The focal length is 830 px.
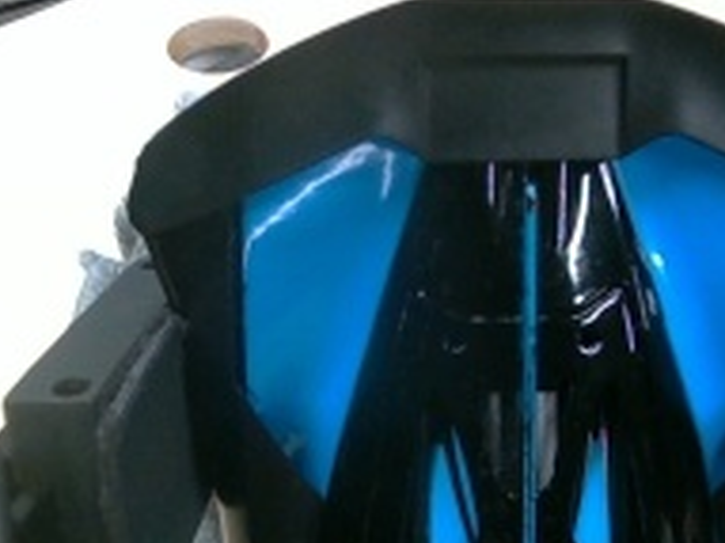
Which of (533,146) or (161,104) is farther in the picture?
(161,104)

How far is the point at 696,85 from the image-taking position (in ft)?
0.207

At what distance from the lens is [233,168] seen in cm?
7.0

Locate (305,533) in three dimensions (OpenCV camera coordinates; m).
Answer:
(-0.005, 0.024, 0.076)

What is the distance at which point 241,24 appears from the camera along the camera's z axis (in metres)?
0.427

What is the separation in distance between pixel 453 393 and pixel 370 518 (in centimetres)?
1.4

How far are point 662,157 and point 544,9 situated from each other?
0.050ft

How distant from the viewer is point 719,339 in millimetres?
68

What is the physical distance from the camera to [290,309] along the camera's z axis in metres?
0.074

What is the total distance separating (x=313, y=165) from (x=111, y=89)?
13.70 inches

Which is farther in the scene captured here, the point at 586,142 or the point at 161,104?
the point at 161,104

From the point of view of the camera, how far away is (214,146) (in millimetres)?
71

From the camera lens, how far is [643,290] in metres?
0.067

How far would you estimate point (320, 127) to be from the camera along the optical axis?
0.223 feet

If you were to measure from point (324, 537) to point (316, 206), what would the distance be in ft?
0.098

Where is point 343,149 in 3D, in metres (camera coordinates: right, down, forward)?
(-0.001, -0.010, 0.068)

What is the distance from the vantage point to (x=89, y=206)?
34.0cm

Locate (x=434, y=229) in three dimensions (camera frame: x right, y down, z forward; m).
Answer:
(0.006, -0.004, 0.068)

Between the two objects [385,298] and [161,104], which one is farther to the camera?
[161,104]

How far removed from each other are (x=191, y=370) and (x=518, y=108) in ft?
0.124
